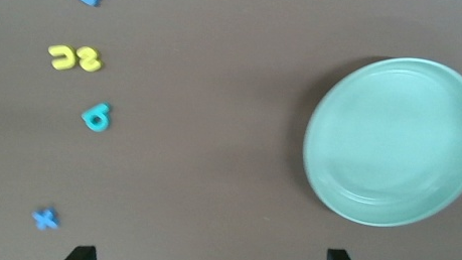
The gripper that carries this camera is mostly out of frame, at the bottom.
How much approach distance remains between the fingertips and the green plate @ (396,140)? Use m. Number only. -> 0.282
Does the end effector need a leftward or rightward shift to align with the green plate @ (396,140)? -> right
